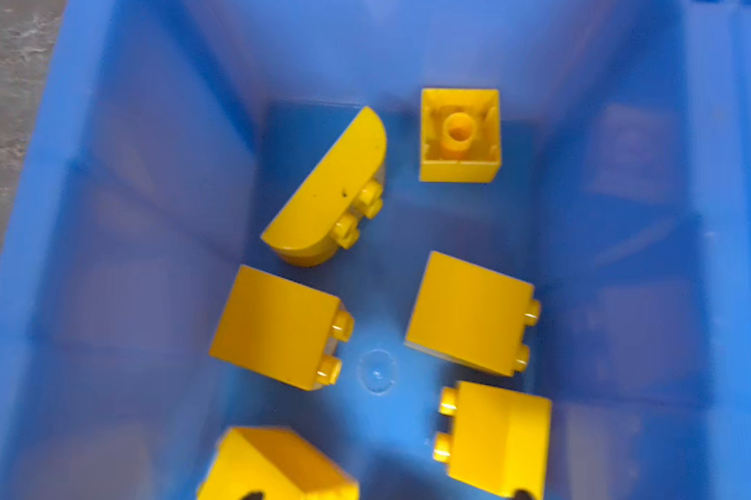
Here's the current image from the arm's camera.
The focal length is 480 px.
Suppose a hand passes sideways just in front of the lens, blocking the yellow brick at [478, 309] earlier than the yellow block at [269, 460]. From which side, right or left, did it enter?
right

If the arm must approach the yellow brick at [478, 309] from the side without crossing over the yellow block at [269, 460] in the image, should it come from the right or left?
right

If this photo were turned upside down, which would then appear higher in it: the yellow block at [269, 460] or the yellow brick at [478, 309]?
the yellow block

